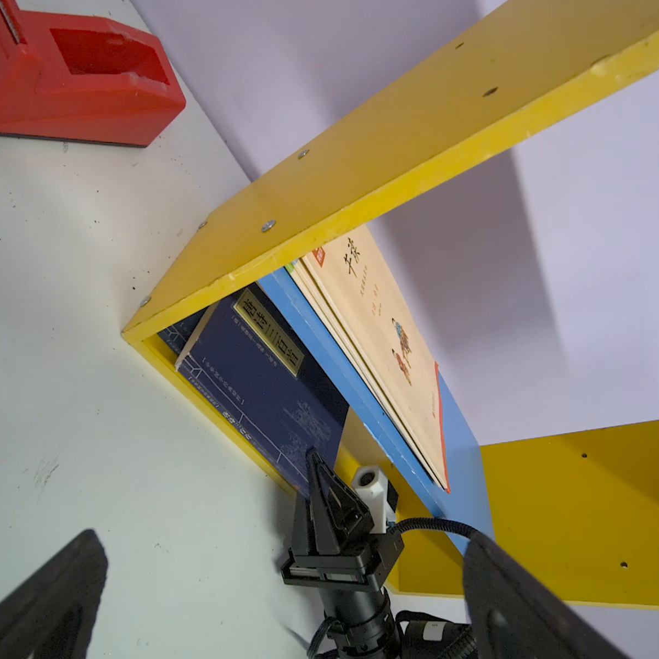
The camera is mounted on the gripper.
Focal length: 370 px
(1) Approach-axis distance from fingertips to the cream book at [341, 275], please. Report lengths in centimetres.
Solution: about 20.6 centimetres
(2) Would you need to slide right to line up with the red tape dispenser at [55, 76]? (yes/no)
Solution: no
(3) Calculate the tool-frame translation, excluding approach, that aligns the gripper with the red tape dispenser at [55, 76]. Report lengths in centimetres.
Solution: 14.6 centimetres to the left, then 12.1 centimetres up
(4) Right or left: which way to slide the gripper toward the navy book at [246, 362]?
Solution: left
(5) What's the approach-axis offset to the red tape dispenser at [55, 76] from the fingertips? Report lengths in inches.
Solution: about 8.6 inches
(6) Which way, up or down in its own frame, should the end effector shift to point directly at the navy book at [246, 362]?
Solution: down
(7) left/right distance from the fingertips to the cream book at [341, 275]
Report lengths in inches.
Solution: 1.7 inches to the right
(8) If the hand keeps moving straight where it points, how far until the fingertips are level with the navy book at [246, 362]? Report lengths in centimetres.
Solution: about 22.4 centimetres
